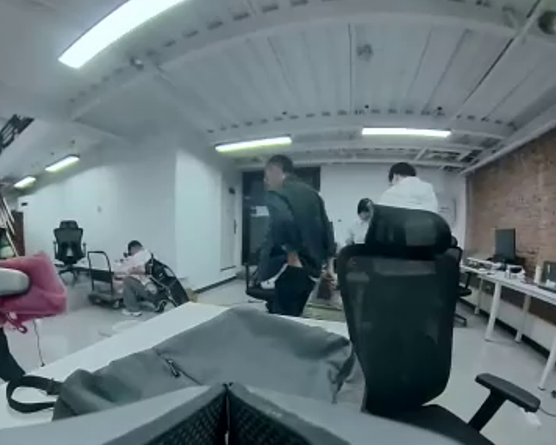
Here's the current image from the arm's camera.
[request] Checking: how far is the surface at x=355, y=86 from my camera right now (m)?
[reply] 2.84 m.
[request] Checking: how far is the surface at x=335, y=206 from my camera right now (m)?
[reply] 5.03 m.
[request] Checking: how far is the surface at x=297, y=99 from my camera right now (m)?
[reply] 3.18 m.
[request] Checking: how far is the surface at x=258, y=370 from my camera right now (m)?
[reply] 0.35 m.
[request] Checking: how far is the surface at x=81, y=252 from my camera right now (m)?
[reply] 3.25 m.
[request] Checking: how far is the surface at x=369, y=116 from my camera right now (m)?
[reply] 3.46 m.
